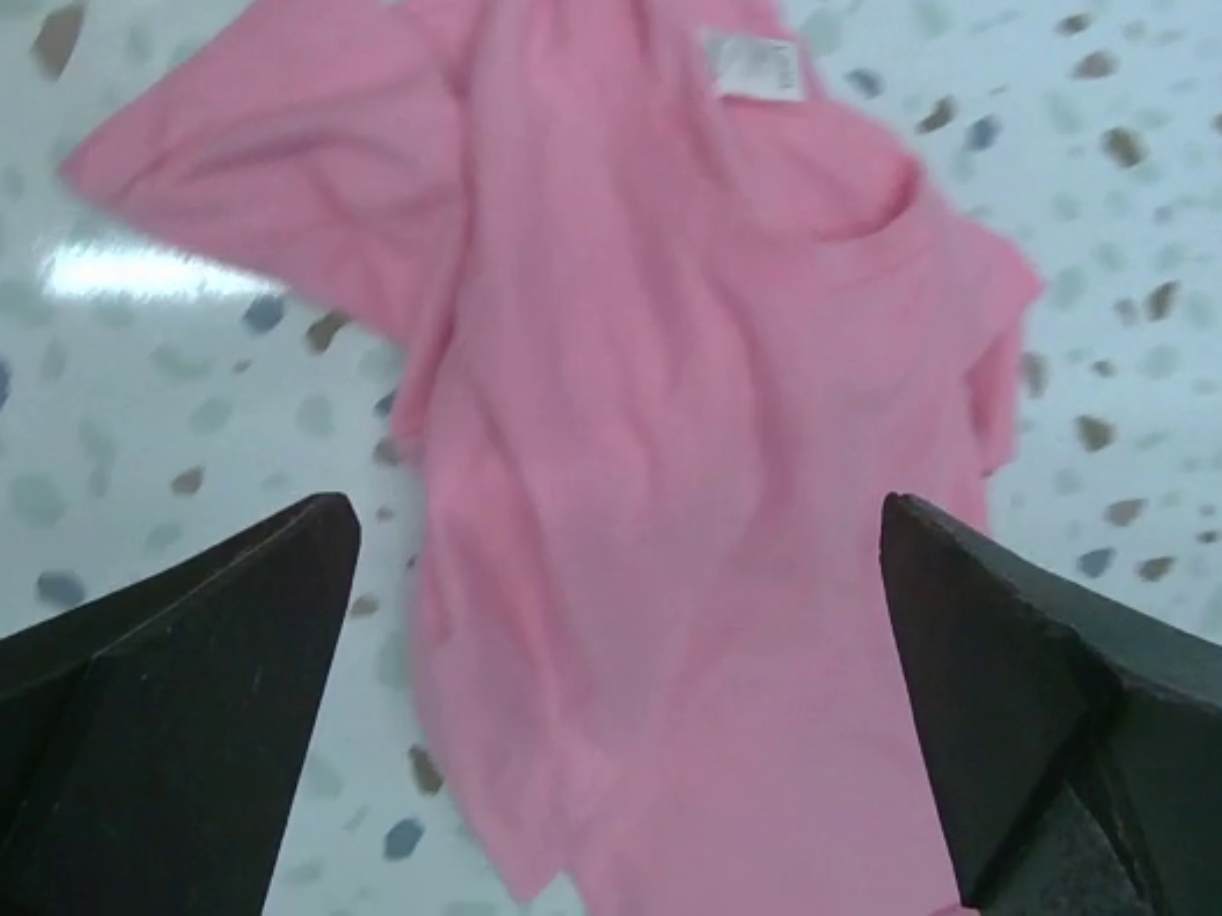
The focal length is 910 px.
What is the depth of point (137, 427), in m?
0.306
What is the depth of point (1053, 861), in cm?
8.6
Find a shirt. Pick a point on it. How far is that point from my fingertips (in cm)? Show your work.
Where the fingertips would meet: at (614, 516), depth ≈ 14.8 cm
Shirt: at (673, 339), depth ≈ 32.3 cm
Ahead = object depth - fingertip depth = 32.3 - 14.8 = 17.5 cm
Right of the fingertips ≈ 1.1 cm
Down from the fingertips ≈ -3.4 cm
Total distance = √(ahead² + right² + down²) = √(17.5² + 1.1² + (-3.4)²) = 17.9 cm
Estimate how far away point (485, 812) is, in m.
0.331
